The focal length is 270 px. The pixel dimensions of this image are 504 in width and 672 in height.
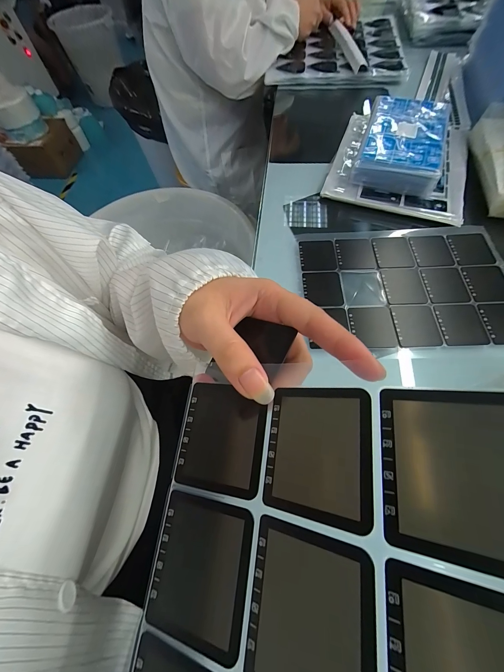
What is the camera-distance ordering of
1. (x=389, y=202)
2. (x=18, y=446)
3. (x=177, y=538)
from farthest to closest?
1. (x=389, y=202)
2. (x=18, y=446)
3. (x=177, y=538)

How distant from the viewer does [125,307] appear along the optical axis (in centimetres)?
24.9

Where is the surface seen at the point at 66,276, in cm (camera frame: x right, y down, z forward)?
(-17.2, -5.5, 24.6)

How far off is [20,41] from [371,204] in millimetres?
2726

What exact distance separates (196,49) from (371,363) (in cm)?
83.0

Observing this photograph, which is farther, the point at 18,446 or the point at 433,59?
the point at 433,59

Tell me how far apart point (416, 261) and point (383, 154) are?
6.98 inches

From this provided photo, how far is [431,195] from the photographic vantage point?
1.327 feet

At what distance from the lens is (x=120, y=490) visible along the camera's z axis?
0.299 m

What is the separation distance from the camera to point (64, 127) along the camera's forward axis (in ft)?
5.378

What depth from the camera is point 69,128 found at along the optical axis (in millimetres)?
1710

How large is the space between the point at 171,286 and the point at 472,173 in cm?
51.6

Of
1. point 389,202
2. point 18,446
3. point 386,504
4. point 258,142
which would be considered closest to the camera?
point 386,504

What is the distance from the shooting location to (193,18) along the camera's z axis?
555mm

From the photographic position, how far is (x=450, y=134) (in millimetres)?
470

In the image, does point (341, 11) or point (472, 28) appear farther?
point (341, 11)

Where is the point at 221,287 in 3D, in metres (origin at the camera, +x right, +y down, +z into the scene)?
(-0.020, -0.032, 0.174)

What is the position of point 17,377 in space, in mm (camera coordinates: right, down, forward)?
(-155, 27, 176)

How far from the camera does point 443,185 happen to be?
415mm

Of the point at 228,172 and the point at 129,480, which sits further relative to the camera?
the point at 228,172

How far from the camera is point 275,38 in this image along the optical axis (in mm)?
604

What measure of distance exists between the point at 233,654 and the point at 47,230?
286 mm

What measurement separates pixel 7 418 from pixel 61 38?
2.741 meters
